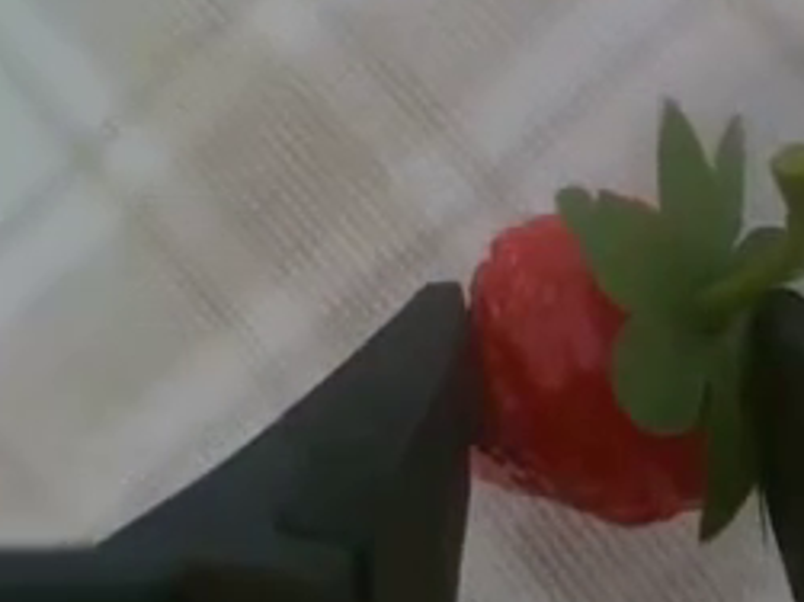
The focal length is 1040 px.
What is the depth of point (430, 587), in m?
0.08
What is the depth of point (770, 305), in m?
0.10
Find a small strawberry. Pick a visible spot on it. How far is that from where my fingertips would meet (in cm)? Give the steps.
Where the fingertips would meet: pixel (623, 351), depth ≈ 10.9 cm
Small strawberry: pixel (616, 286), depth ≈ 10.1 cm
Ahead = object depth − fingertip depth = 10.1 − 10.9 = -0.8 cm
Right of the fingertips ≈ -0.1 cm
Down from the fingertips ≈ -0.8 cm
Distance = √(ahead² + right² + down²) = √((-0.8)² + (-0.1)² + (-0.8)²) = 1.1 cm
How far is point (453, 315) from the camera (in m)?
0.10
